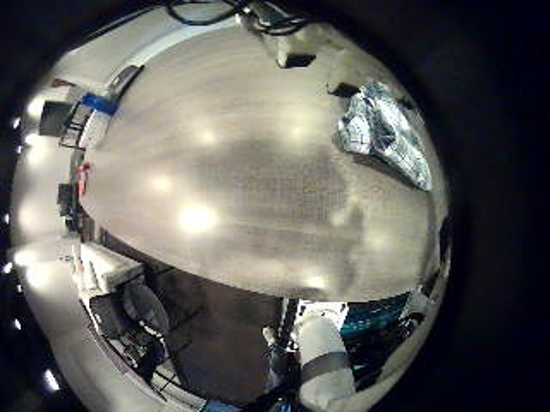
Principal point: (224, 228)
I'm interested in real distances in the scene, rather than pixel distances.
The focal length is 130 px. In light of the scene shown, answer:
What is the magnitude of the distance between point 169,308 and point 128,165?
5.215ft

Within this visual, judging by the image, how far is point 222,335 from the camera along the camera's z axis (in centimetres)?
110.6

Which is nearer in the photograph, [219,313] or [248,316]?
[248,316]

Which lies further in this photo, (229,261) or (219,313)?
(219,313)

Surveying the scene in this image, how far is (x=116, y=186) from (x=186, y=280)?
1.07 metres

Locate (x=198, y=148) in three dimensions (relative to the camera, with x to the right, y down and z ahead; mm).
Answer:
(-45, -142, 202)

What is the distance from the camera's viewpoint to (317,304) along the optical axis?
0.690ft

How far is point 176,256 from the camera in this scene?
237mm

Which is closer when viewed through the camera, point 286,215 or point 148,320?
point 286,215

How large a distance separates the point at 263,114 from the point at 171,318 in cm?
192.1

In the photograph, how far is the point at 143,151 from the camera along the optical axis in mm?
257

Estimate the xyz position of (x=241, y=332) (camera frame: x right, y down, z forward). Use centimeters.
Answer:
(16.8, 100.5, 102.3)

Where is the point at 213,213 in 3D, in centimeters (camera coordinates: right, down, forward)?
(-1.6, -2.3, 20.1)

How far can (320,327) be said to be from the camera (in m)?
0.17

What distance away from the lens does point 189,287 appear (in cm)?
116.1

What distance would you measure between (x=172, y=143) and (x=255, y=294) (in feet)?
3.46

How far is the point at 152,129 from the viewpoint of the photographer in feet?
0.80

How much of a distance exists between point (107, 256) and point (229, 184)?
5.856 ft

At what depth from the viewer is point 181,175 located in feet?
0.72

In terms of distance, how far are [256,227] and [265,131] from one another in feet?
0.49

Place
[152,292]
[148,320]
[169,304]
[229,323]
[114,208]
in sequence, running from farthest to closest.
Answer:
[169,304]
[229,323]
[148,320]
[152,292]
[114,208]

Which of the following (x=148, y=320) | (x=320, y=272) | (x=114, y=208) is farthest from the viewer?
(x=148, y=320)

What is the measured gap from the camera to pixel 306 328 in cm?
19.6
